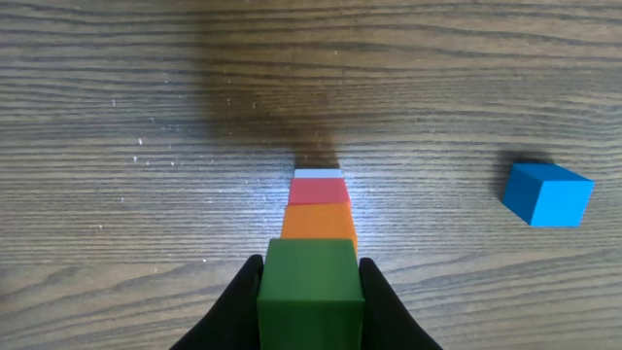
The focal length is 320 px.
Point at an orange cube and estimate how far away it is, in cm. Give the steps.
Pixel: (319, 222)
Opposite edges: (285, 216), (354, 228)
Size in pixels = √((354 - 285)² + (228 - 216)²) = 70 px
True size ≈ 2.6 cm
Depth = focal length · true size / size in pixels = 320 · 2.6 / 70 = 11.9 cm
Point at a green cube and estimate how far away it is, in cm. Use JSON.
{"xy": [311, 296], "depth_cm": 7.6}
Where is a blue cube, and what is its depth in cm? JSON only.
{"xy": [547, 192], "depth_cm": 15.8}
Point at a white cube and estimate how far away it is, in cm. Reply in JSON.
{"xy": [318, 175], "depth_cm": 16.3}
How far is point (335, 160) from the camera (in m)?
0.18
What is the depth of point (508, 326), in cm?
22.2
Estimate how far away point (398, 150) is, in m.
0.18
